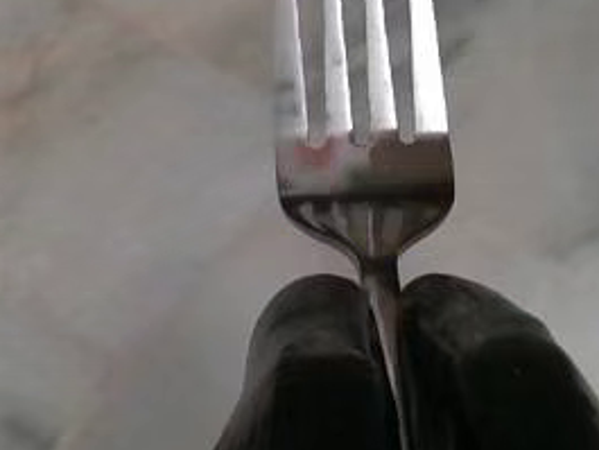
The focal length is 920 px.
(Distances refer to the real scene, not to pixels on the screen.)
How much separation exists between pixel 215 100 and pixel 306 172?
1.994 ft

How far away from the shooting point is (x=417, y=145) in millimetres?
116

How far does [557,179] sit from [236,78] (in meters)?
0.255

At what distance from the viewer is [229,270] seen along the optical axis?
2.240 feet

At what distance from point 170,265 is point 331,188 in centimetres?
58.5

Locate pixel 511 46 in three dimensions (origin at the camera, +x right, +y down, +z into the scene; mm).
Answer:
(158, -134, 692)

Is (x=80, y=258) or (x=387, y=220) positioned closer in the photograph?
(x=387, y=220)

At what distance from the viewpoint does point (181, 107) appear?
0.714 metres

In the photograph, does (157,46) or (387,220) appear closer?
(387,220)

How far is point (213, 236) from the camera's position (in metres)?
0.689

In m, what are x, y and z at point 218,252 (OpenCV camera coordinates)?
(-0.063, 0.020, 0.686)

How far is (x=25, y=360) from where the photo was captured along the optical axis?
0.684 meters

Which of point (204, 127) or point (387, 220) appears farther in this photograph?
point (204, 127)

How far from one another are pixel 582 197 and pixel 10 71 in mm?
458

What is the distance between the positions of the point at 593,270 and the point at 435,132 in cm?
57.0

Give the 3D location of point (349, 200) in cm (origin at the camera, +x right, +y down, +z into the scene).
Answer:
(0.6, -0.3, 11.3)

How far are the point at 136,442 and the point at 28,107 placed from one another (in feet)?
0.923

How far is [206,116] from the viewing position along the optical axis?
710mm

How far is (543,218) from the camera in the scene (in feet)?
2.175

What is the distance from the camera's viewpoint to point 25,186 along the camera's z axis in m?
0.713

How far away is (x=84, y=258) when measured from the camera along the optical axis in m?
0.695
